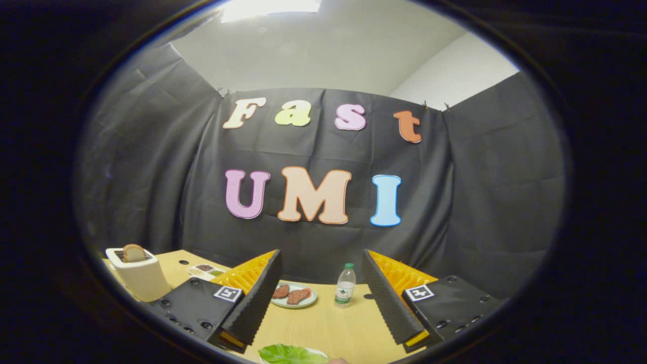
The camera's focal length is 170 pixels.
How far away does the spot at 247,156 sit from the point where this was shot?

Around 93 cm.

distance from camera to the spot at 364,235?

Around 85 cm.

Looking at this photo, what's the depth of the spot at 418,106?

Around 100 cm.

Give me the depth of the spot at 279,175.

Around 91 cm.

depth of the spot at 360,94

Around 101 cm.

